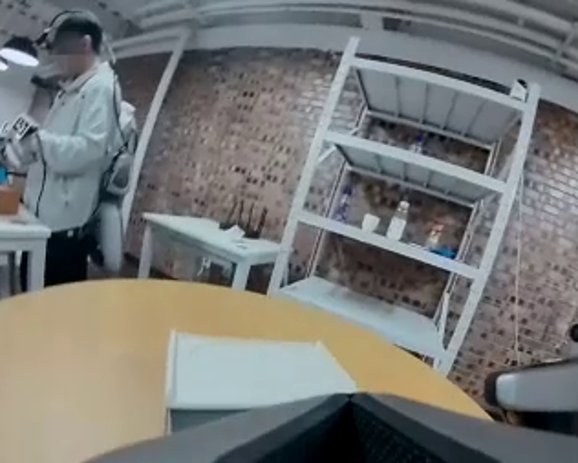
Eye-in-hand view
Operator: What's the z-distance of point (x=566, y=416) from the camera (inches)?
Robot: Depth: 3.9 inches.
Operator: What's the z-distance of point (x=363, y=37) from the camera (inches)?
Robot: Depth: 72.1 inches.
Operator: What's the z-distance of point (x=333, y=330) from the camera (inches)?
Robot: Depth: 28.7 inches.
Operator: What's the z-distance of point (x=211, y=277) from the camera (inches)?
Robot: Depth: 76.5 inches.
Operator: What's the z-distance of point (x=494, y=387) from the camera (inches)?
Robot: Depth: 4.9 inches.
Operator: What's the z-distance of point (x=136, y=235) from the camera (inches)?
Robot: Depth: 101.8 inches.
